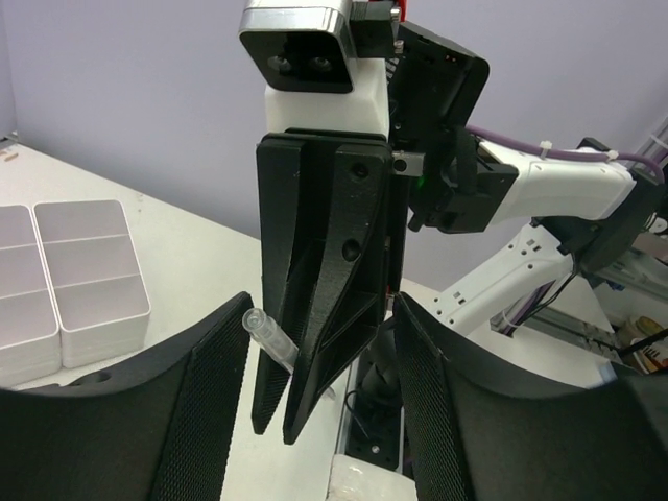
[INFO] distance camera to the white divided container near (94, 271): 0.515 m
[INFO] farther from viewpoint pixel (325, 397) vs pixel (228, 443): Pixel (325, 397)
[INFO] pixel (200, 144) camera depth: 0.738 m
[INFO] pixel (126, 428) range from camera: 0.063 m
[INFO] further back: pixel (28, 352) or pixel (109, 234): Pixel (109, 234)
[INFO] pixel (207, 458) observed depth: 0.100 m
